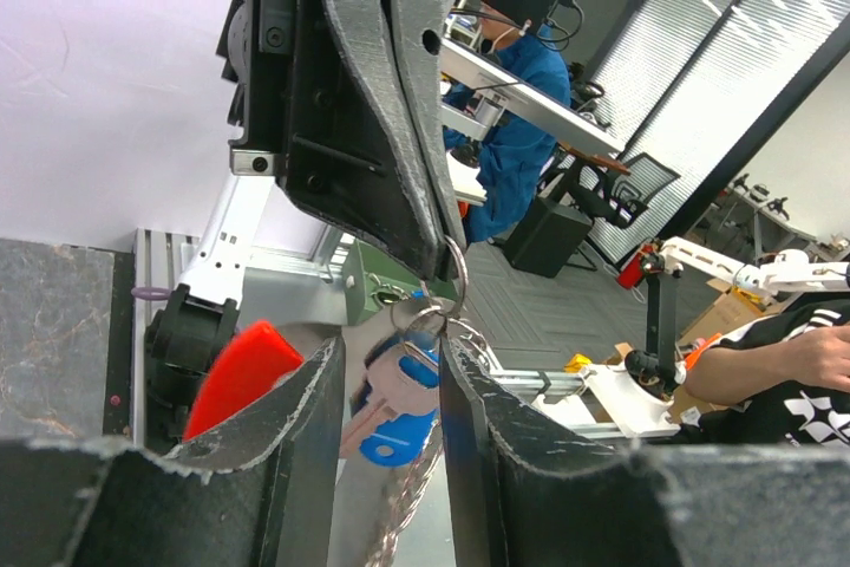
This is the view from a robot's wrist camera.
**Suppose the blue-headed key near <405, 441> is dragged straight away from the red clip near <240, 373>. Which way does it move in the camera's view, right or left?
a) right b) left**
a)

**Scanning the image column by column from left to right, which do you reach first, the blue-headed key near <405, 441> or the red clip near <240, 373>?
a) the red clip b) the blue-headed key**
a)

